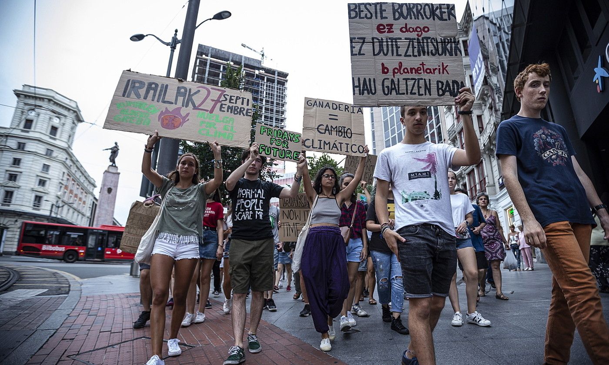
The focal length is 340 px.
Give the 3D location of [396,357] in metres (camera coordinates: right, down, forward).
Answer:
(0.79, 1.51, 2.94)

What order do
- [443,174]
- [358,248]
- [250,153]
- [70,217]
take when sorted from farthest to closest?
[70,217], [358,248], [250,153], [443,174]

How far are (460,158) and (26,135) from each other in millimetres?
5874

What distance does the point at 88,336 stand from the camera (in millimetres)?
3904

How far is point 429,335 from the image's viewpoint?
2174mm

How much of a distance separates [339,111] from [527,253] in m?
12.2

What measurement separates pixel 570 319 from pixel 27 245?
1145 inches

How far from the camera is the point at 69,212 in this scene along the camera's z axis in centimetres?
4562

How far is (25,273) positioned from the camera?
460 inches

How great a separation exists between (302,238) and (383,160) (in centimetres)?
162

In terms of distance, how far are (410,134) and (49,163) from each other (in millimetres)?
12387

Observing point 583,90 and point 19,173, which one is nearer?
point 19,173

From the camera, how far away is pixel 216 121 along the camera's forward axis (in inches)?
178

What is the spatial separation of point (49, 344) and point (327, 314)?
2.88 metres

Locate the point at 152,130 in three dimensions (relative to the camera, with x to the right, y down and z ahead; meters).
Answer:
(-1.83, -0.63, 4.11)

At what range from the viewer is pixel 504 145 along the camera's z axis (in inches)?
98.2

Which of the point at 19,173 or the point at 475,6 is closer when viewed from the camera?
the point at 19,173

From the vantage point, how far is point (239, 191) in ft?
12.8

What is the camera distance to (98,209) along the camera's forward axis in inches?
1164

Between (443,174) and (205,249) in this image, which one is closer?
(443,174)

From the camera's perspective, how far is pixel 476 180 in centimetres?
3183

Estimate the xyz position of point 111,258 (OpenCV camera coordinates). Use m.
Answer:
(-14.65, 5.79, 25.84)

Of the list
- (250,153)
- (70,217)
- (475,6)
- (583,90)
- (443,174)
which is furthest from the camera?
(70,217)
